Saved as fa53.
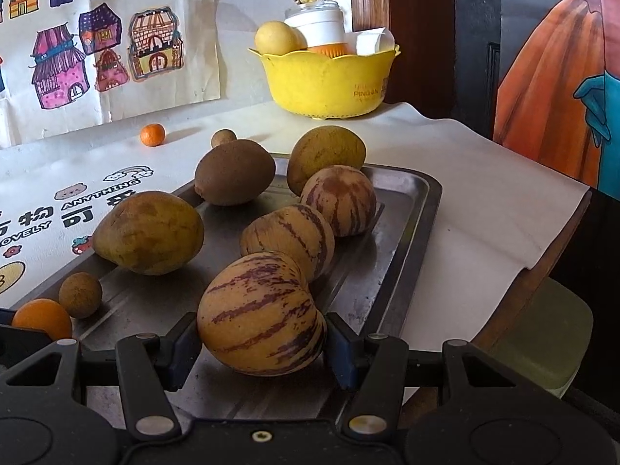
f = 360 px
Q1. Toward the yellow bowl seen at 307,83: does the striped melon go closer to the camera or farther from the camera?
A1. farther

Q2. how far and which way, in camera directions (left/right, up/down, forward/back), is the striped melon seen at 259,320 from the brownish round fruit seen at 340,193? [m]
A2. left 0.049; down 0.053; back 0.100

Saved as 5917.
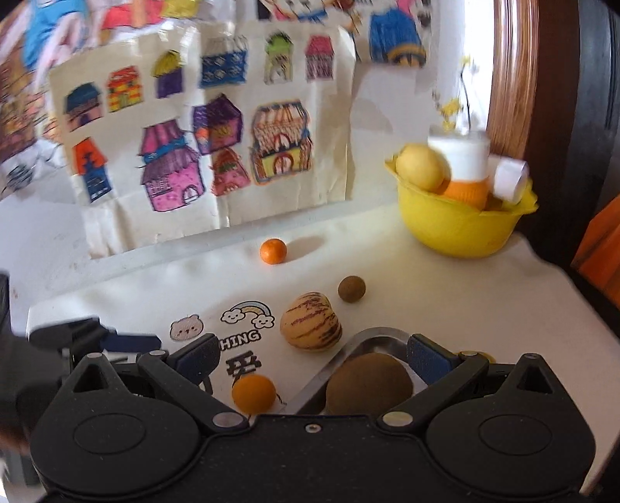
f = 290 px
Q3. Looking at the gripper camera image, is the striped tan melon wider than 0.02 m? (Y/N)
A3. Y.

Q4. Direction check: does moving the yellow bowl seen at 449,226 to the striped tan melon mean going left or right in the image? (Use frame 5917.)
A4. left

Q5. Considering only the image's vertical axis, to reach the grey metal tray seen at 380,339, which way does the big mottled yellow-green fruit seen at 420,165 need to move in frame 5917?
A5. down

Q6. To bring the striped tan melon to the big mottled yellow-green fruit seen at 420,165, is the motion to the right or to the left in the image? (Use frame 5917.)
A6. right

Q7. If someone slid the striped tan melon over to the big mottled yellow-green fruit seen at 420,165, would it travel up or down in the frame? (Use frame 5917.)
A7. up

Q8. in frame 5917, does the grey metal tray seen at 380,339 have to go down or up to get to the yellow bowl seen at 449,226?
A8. up

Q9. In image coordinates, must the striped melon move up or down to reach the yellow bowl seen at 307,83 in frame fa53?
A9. up

